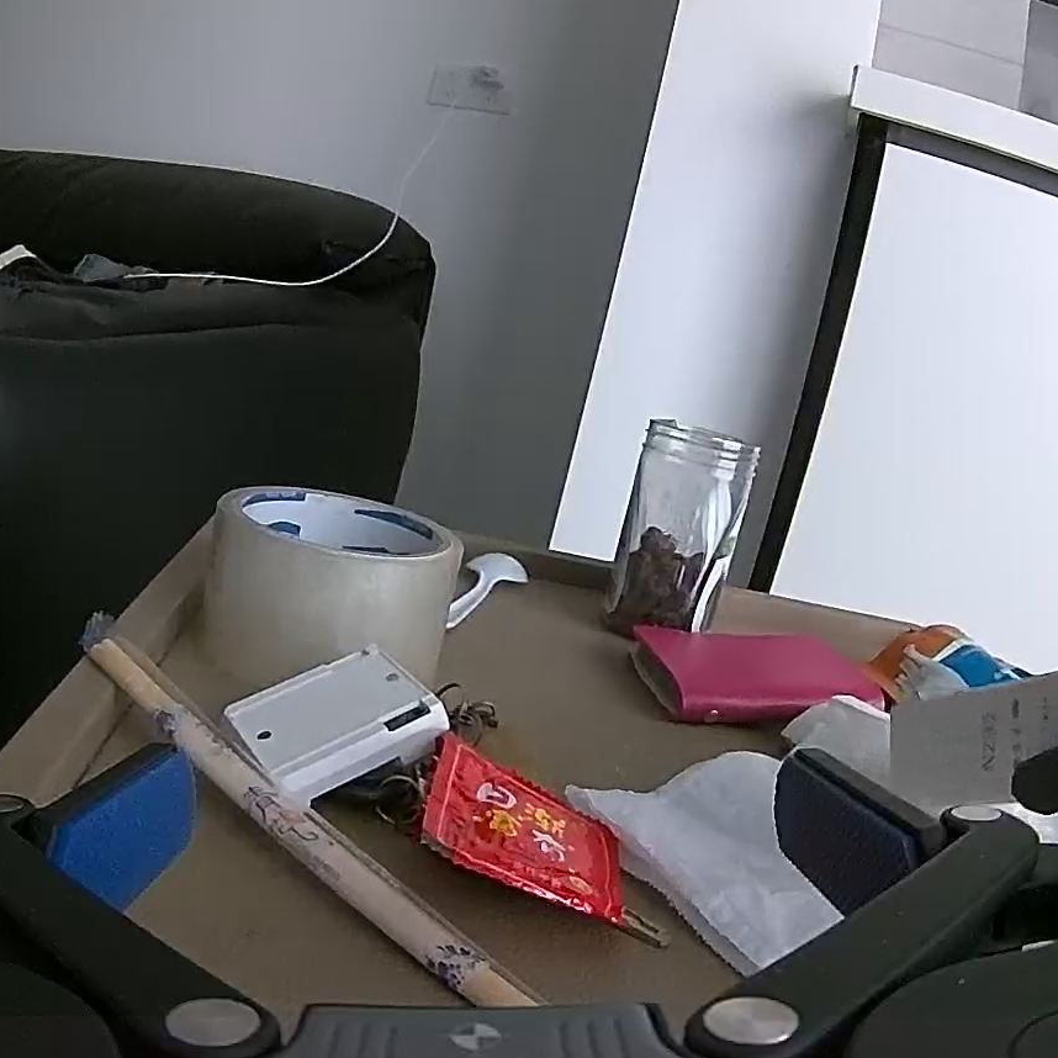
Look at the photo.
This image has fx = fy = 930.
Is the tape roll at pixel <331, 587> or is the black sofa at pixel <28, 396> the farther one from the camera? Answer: black sofa
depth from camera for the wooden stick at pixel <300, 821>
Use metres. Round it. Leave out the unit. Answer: 0.22
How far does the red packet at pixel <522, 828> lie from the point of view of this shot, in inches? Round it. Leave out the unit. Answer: 9
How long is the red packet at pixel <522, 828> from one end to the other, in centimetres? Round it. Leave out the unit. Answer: 6
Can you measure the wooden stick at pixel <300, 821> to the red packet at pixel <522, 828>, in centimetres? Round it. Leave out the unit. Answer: 6
